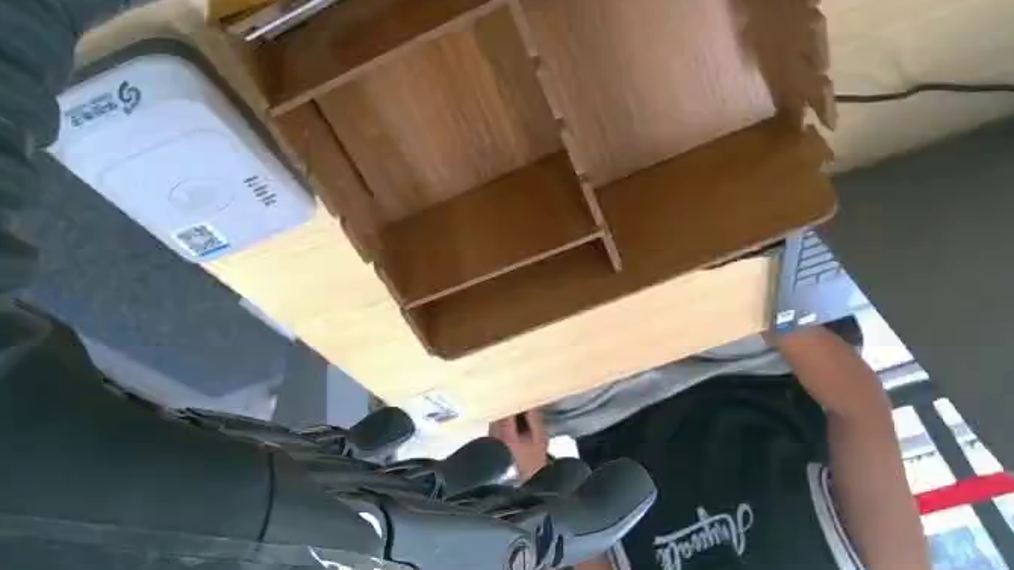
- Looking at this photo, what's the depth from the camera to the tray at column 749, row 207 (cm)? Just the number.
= 27.8
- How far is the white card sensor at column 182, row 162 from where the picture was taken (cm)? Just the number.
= 31.1
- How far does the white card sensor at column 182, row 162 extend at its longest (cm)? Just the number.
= 12.2
